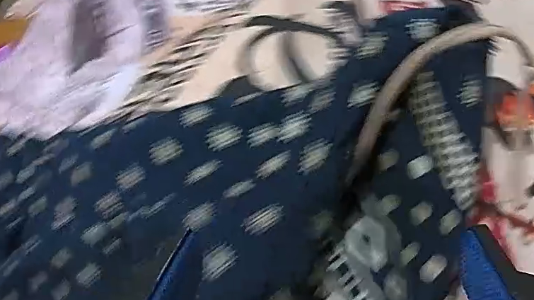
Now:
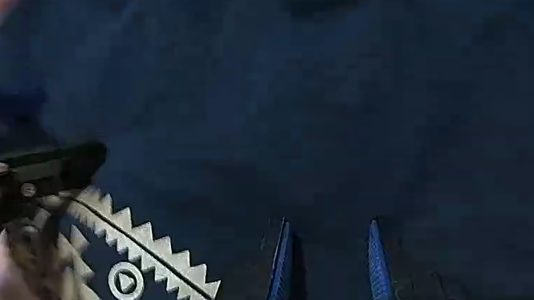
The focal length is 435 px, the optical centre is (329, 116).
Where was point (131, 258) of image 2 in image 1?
out of view
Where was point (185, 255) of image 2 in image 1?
out of view
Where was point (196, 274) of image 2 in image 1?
out of view
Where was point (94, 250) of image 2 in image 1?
out of view
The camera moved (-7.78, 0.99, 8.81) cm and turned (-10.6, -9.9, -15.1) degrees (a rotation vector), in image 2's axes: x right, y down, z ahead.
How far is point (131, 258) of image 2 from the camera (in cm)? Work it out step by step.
Match in image 1: out of view, so can't triangulate
Depth by eye ≈ 11.9 cm
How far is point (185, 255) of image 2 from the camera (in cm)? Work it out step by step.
Match in image 1: out of view, so can't triangulate
Depth by eye ≈ 11.8 cm
